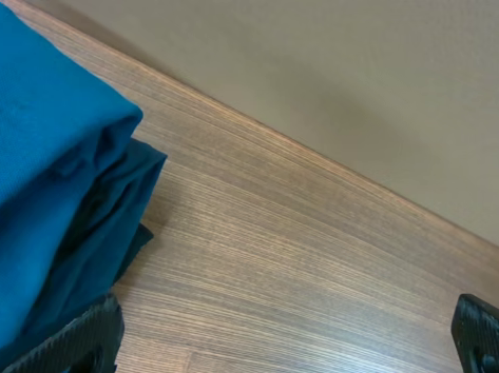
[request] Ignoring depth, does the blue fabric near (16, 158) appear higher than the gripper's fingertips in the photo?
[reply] Yes.
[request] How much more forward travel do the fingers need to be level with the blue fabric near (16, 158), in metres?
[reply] The blue fabric near (16, 158): 0.092m.
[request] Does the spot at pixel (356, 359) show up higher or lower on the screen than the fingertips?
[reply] In the camera image, the spot at pixel (356, 359) appears lower than the fingertips.
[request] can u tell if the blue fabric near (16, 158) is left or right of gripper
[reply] Left, as far as I can tell.
